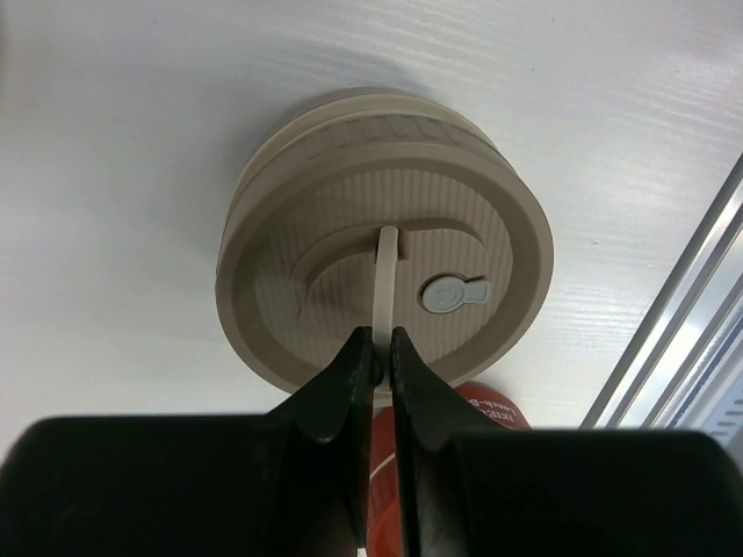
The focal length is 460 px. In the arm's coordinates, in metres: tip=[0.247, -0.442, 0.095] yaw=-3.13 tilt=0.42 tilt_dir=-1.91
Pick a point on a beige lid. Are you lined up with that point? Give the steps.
Beige lid: at (369, 159)
Going straight down, the gripper lands at: (357, 246)
Error right in the picture: about -0.002 m
Error up in the picture: about 0.059 m
Picture right, in the arm's axes = (cos(yaw), sin(yaw)) = (cos(-3.13), sin(-3.13)) = (-1.000, -0.012)
Picture up, in the arm's axes = (-sin(yaw), cos(yaw)) = (0.012, -1.000)
Move = error right * picture right + error up * picture up = -0.002 * (-1.000, -0.012) + 0.059 * (0.012, -1.000) = (0.003, -0.059) m
New position = tip + move = (0.247, -0.442) + (0.003, -0.059) = (0.250, -0.501) m
Length of the move = sqrt(0.003^2 + (-0.059)^2) = 0.059 m
Lined up (within 0.02 m)? 0.059 >= 0.02, so no
